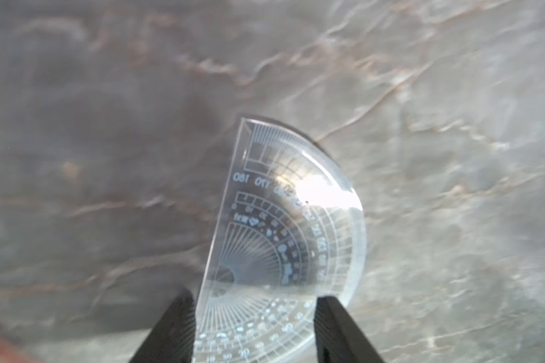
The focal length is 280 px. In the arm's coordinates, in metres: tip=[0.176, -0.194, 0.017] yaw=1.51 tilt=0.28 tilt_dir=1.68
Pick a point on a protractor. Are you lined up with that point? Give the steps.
Protractor: at (279, 244)
Where the gripper would land: (244, 296)
Offset right in the picture ≈ 0.012 m
Offset up in the picture ≈ 0.020 m
Picture right, in the arm's axes = (cos(yaw), sin(yaw)) = (cos(1.51), sin(1.51)) = (0.061, 0.998)
Picture up, in the arm's axes = (-sin(yaw), cos(yaw)) = (-0.998, 0.061)
Move = offset right × picture right + offset up × picture up = 0.012 × (0.061, 0.998) + 0.020 × (-0.998, 0.061) = (-0.019, 0.013) m
New position = tip + move = (0.176, -0.194) + (-0.019, 0.013) = (0.157, -0.181) m
Length of the move = √((-0.019)² + 0.013²) = 0.023 m
Lined up (within 0.02 m)? 0.023 ≥ 0.02, so no
